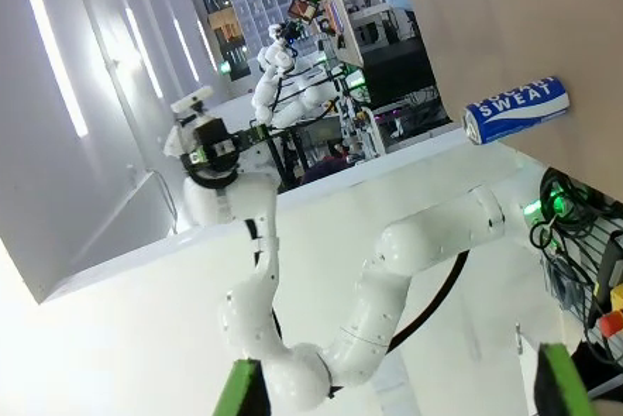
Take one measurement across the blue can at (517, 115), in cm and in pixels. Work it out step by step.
Physical size: about 4.9 cm
Opposite edges: (509, 92), (522, 129)
Size in the image = sqrt((522 - 509)^2 + (129 - 92)^2) = 39 px
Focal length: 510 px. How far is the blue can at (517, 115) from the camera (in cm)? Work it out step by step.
Depth = focal length * physical size / size in the image = 510 * 4.9 / 39 = 64.1 cm
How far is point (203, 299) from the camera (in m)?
2.023
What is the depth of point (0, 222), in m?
1.846
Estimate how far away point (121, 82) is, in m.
3.753
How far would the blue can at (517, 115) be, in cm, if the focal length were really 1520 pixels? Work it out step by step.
Depth = focal length * physical size / size in the image = 1520 * 4.9 / 39 = 191.0 cm
